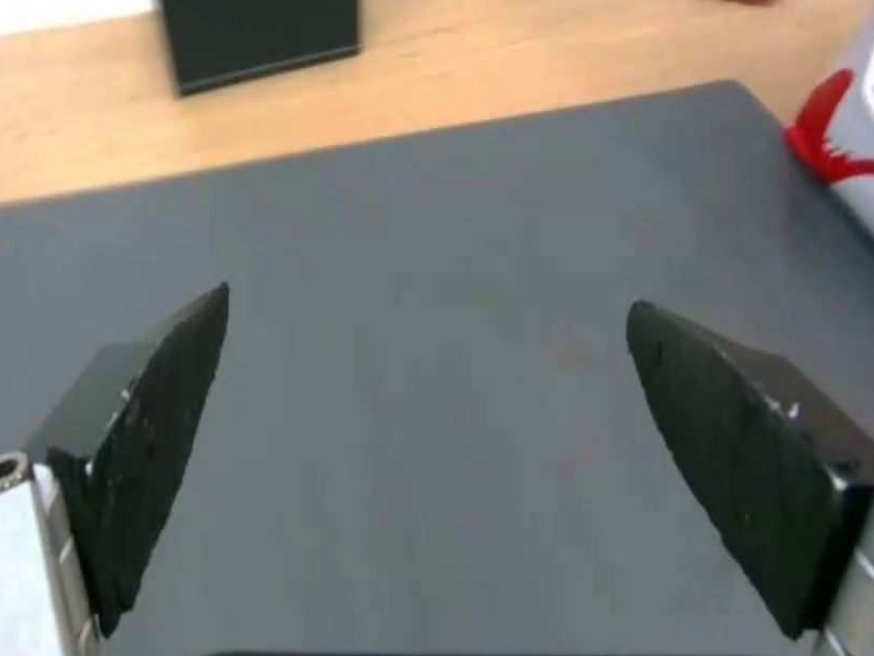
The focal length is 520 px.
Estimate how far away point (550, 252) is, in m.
0.419
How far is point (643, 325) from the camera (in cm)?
12.1
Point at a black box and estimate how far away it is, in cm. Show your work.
Location: (254, 2)
Edges: (162, 13), (358, 13)
Size in pixels = 358 − 162 = 196 px
Actual size ≈ 19.2 cm
Depth = focal length × actual size ÷ size in pixels = 520 × 19.2 ÷ 196 = 50.9 cm
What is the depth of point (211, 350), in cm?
12.0
